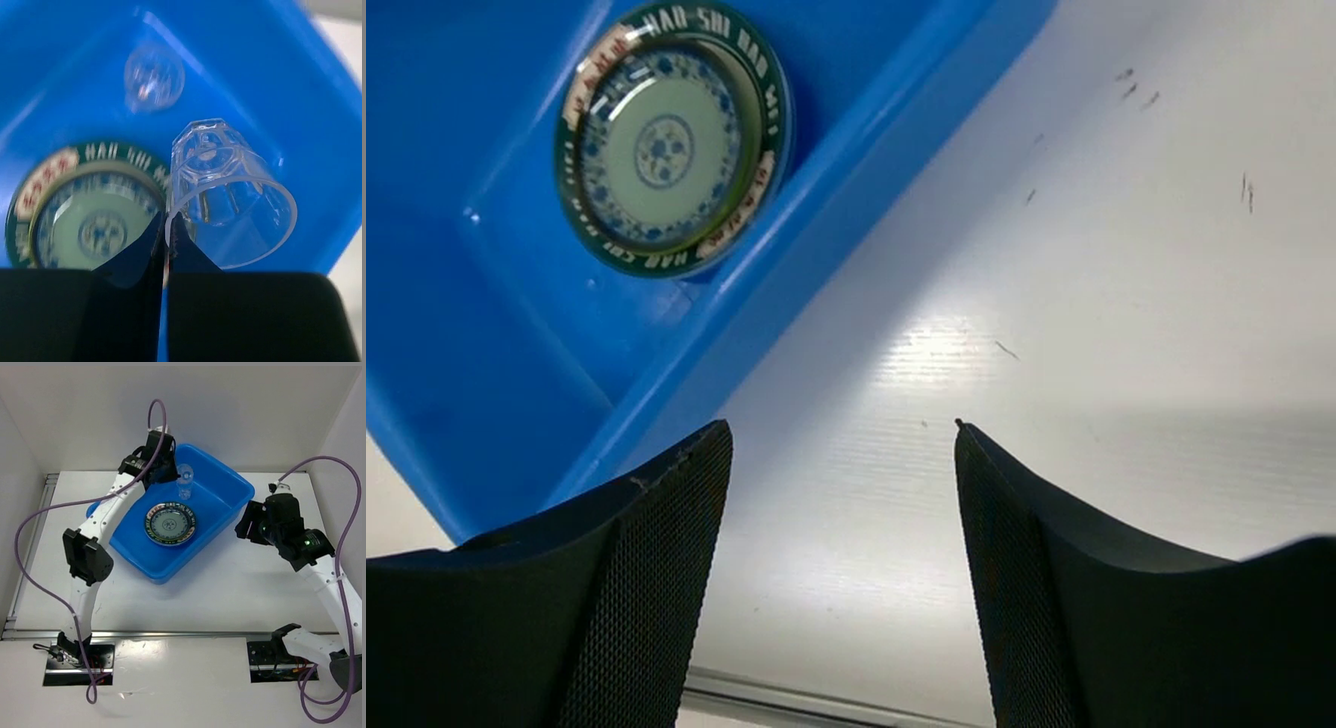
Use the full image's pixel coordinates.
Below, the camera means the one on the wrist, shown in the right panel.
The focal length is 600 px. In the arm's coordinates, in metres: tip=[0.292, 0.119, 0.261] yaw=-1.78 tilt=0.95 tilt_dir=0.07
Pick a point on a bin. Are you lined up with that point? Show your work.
Bin: pixel (709, 343)
Where the gripper would land if lowered straight down: (997, 400)
Offset right in the image ≈ -0.116 m
Offset up in the image ≈ 0.031 m
Image right, in the arm's axes = (cos(yaw), sin(yaw)) = (cos(-1.78), sin(-1.78)) = (-0.208, -0.978)
Image up, in the arm's axes = (-sin(yaw), cos(yaw)) = (0.978, -0.208)
Move = offset right · image right + offset up · image up = -0.116 · (-0.208, -0.978) + 0.031 · (0.978, -0.208) = (0.054, 0.107) m
Target = tip + move = (0.292, 0.119) + (0.054, 0.107) = (0.346, 0.226) m
Length of the move = √(0.054² + 0.107²) = 0.120 m
Lined up (within 0.02 m)? 0.120 ≥ 0.02, so no
